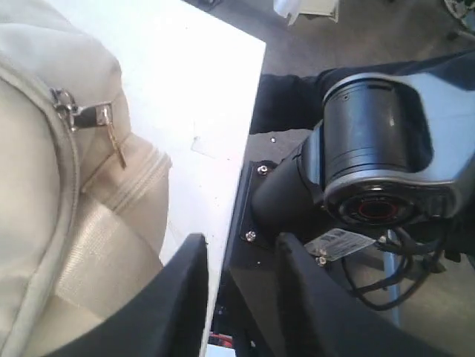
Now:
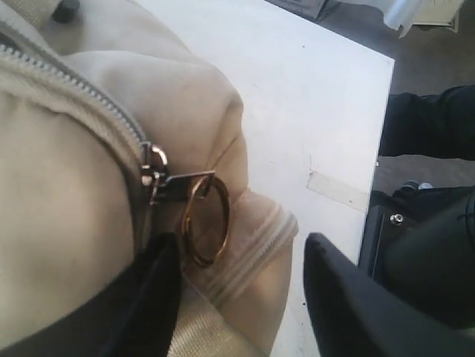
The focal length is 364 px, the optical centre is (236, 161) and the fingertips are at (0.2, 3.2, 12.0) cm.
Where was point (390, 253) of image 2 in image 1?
[254, 196]
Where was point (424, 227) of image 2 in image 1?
[276, 170]
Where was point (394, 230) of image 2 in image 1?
[260, 179]
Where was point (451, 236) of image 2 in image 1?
[289, 171]
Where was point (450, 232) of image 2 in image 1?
[288, 169]
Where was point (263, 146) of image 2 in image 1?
[151, 115]
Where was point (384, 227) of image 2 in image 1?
[253, 177]
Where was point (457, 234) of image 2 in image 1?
[292, 169]
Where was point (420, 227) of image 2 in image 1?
[274, 171]
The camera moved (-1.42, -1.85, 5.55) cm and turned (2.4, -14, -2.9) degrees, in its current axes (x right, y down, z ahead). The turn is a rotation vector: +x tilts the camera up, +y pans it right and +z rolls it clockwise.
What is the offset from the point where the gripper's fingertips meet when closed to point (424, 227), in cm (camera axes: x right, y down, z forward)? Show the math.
Same point in image 1: (276, 170)
Lens distortion: small
With the camera's turn undone = (276, 170) rotated by (-2.4, 14, 2.9) degrees = (370, 191)
Shift in x = 370 − 424 = -54 px
Pixels from centre = 370 − 236 = 134 px
Depth = (focal length × move right − pixels from centre × move ahead) / shift = (364 × (-1.42) − 134 × 5.55) / (-54) = (-516.88 − 743.7) / (-54) = -1260.58 / (-54) = 23.3 cm
Right of the camera ≈ 11.8 cm
Down from the camera ≈ 4.2 cm
From the fingertips = (right, down, depth) − fingertips = (11.8, 4.2, 23.3) − (0.2, 3.2, 12.0) = (11.6, 1.0, 11.3) cm
Between the fingers? no
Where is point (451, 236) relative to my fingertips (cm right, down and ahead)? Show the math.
Same point in image 1: (289, 171)
Lens distortion: small
With the camera's turn undone = (289, 171) rotated by (-2.4, 14, 2.9) degrees = (384, 193)
Shift in x = 384 − 451 = -67 px
Pixels from centre = 384 − 236 = 148 px
Depth = (focal length × move right − pixels from centre × move ahead) / shift = (364 × (-1.42) − 148 × 5.55) / (-67) = (-516.88 − 821.4) / (-67) = -1338.28 / (-67) = 20.0 cm
Right of the camera ≈ 11.6 cm
Down from the camera ≈ 4.0 cm
From the fingertips = (right, down, depth) − fingertips = (11.6, 4.0, 20.0) − (0.2, 3.2, 12.0) = (11.4, 0.8, 8.0) cm
Between the fingers? no
